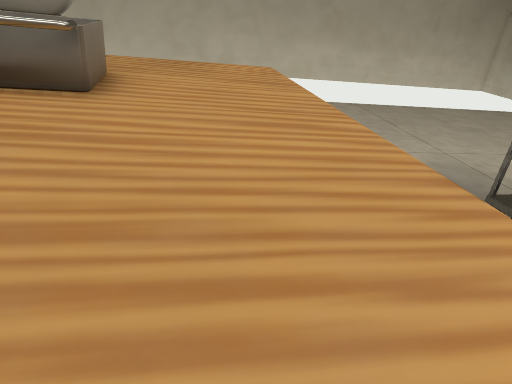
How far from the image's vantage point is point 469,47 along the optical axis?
683.2cm

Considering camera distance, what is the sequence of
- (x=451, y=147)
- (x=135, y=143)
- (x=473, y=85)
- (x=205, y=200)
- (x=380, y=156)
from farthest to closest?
1. (x=473, y=85)
2. (x=451, y=147)
3. (x=380, y=156)
4. (x=135, y=143)
5. (x=205, y=200)

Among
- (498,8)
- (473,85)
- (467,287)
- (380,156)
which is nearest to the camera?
(467,287)

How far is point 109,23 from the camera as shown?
17.756 ft

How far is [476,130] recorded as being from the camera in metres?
4.183

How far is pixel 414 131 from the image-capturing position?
3.856 m

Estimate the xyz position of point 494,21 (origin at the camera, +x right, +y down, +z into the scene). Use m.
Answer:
(4.505, -3.220, 6.695)

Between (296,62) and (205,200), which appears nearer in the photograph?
(205,200)

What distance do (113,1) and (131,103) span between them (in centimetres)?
591.8

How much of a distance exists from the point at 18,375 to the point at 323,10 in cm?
674.2

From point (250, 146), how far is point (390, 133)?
12.058ft

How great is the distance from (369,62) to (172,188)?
7.083 metres

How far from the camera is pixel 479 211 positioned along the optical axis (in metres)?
0.259

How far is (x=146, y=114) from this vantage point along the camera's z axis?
397 mm

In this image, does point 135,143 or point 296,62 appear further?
point 296,62

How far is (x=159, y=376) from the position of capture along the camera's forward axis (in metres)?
0.120

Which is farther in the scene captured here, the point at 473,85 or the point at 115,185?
the point at 473,85

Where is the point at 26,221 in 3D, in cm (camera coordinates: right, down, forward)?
(-12.5, 1.6, 19.3)

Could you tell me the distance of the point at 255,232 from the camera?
0.205m

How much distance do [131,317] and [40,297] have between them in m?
0.040

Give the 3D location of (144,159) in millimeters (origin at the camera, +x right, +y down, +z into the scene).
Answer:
(-89, -26, 284)

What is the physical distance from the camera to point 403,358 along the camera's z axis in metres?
0.137

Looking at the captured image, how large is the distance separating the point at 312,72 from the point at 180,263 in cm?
670.2
